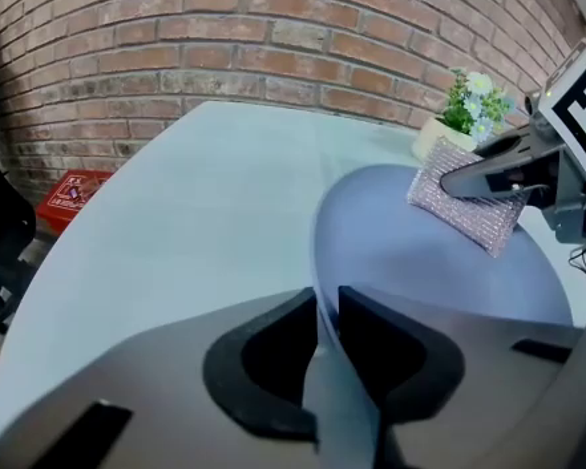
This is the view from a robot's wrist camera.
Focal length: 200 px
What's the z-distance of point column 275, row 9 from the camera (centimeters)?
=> Looks like 23.2cm.
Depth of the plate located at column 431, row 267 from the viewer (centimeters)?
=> Close to 14.6cm.
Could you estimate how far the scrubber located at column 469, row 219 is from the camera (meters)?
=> About 0.163m.
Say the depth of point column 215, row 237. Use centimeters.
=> 15.2cm or so.
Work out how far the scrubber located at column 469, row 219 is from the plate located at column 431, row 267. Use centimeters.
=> Somewhere around 8.3cm.
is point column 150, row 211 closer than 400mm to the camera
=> Yep.
